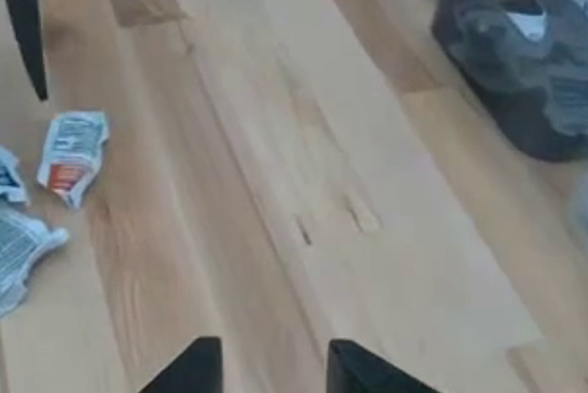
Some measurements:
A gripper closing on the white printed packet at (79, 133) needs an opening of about 2.8cm.
